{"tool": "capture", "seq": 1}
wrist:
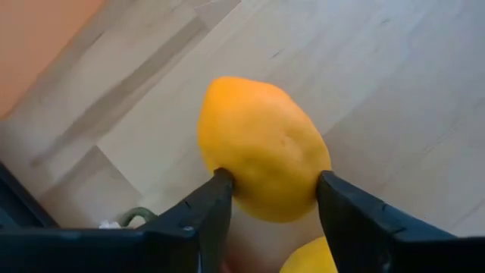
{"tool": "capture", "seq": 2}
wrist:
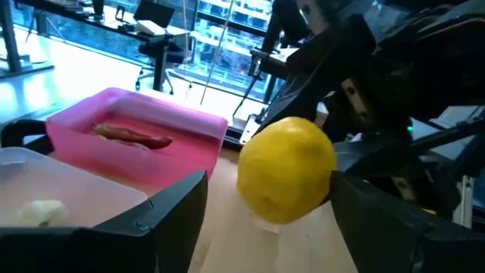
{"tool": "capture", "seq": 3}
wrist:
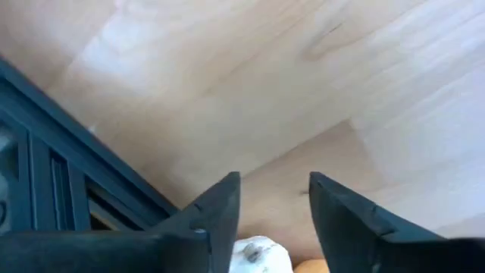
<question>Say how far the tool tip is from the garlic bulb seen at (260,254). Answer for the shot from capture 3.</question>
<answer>4.5 centimetres</answer>
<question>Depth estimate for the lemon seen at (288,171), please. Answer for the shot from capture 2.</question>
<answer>11.3 centimetres</answer>
